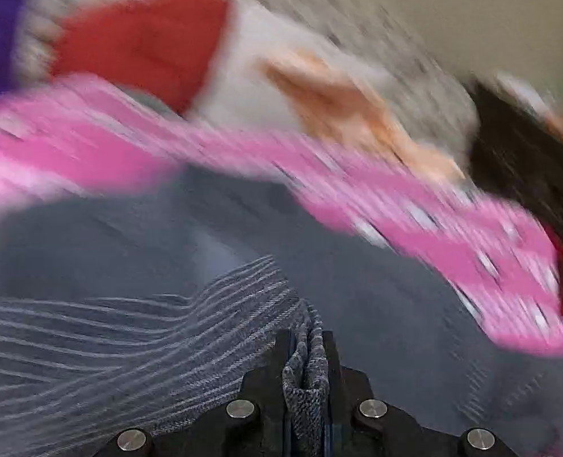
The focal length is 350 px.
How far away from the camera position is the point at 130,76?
612 mm

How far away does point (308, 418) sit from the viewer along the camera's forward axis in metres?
0.079

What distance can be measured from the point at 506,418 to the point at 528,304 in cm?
22.6

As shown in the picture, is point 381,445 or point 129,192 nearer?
point 381,445

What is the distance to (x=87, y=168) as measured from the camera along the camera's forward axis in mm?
243

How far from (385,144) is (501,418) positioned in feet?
1.828

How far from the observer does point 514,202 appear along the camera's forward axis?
3.079 ft

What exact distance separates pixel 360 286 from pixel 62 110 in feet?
1.016

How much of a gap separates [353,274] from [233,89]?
54.8 cm

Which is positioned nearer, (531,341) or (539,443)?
(539,443)

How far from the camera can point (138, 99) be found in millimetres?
391

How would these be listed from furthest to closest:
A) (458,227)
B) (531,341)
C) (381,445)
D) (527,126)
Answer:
(527,126) → (458,227) → (531,341) → (381,445)

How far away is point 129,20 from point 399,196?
2.085 ft

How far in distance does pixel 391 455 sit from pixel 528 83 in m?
1.703

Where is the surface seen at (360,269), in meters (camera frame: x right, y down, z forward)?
(0.064, 0.033, 0.279)

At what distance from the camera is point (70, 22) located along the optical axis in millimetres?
575

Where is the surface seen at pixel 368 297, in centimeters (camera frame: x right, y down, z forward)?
(6.8, 5.4, 26.5)

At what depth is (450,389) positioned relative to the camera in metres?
0.236

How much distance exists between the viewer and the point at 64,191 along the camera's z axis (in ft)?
0.714

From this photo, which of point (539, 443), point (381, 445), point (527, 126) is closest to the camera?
point (381, 445)

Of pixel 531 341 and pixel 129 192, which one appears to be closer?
pixel 129 192

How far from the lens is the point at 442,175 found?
25.44 inches

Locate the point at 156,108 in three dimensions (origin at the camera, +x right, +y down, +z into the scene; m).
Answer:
(-0.160, -0.156, 0.408)
